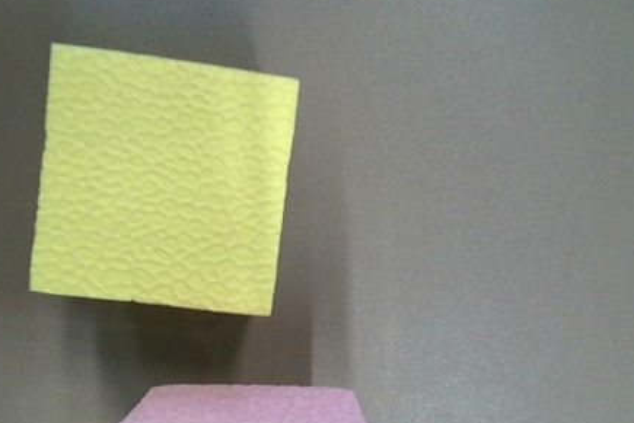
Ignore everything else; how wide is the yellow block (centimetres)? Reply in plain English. The width of the yellow block is 6.0 centimeters.
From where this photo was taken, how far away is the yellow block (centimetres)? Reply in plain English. The camera is separated from the yellow block by 14.1 centimeters.
